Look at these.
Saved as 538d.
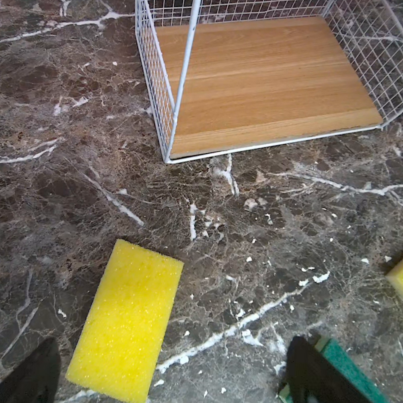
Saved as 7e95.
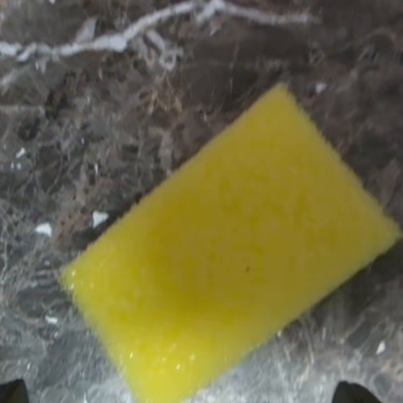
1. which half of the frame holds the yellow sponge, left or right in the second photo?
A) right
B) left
A
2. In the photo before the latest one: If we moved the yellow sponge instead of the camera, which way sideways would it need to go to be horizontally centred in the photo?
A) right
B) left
A
